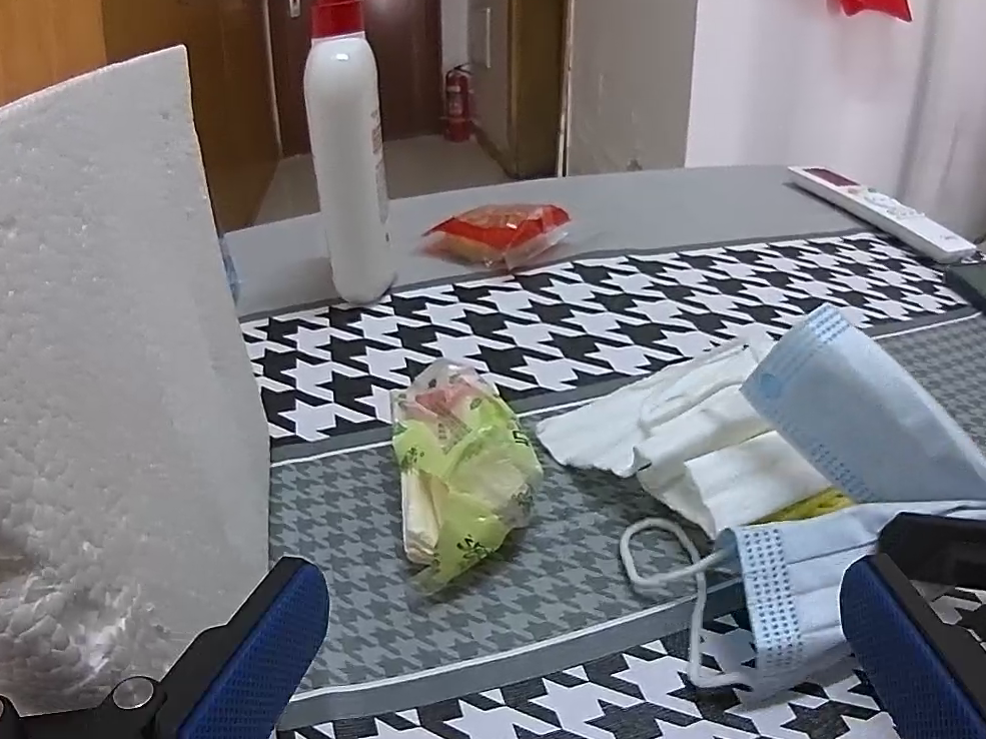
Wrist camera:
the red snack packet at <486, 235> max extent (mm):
91
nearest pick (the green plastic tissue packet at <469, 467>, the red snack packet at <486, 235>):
green plastic tissue packet
